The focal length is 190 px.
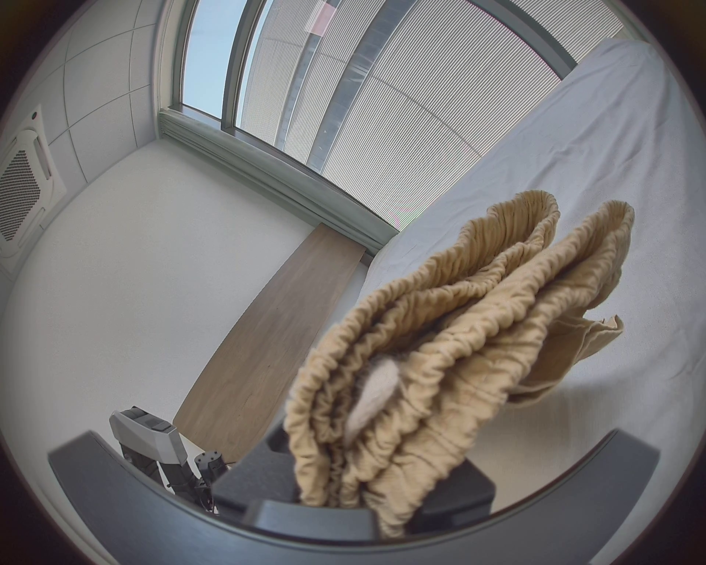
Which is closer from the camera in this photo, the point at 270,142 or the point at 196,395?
the point at 196,395

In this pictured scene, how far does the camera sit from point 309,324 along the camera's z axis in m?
1.00

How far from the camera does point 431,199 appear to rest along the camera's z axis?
1.05m

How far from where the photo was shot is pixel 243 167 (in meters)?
1.15

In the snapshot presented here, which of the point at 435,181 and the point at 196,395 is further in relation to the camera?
the point at 435,181

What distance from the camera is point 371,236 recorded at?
128.7 cm

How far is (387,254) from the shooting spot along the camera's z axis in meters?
1.11

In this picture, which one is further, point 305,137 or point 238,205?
point 238,205

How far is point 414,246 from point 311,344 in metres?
0.69

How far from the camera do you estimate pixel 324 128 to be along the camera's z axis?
0.97m

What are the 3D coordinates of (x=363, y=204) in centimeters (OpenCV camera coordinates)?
(7.4, -53.4, 125.3)

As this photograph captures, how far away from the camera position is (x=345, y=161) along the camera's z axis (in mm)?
1082

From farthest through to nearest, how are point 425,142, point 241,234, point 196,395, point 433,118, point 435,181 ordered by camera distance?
point 241,234 > point 435,181 > point 425,142 > point 433,118 > point 196,395

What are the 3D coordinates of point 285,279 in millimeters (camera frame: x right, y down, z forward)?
(-389, -20, 1071)

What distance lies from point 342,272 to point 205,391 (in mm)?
1011

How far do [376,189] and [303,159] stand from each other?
564 millimetres

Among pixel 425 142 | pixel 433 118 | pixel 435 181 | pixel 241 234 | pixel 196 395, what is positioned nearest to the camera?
pixel 196 395

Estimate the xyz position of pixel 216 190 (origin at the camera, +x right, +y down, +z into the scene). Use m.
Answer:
(-1.040, -0.701, 1.178)

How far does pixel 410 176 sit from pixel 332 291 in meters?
0.83

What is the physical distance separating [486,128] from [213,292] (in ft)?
5.43

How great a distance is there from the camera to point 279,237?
1.25 metres

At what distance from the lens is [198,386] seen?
2.143 feet

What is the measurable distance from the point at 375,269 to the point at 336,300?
0.994 ft
